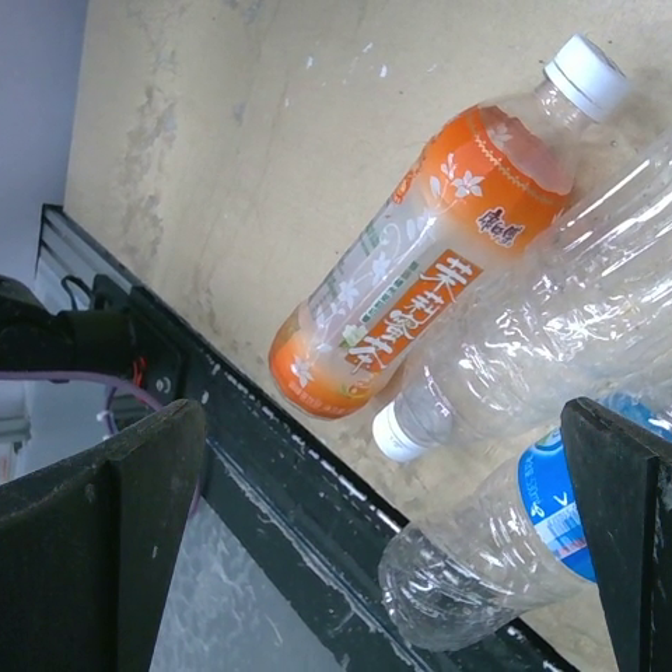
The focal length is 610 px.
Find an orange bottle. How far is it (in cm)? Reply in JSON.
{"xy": [486, 189], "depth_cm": 23.4}
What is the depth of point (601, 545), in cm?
12.2
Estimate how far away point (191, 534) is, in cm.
51.6
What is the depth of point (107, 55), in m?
0.613
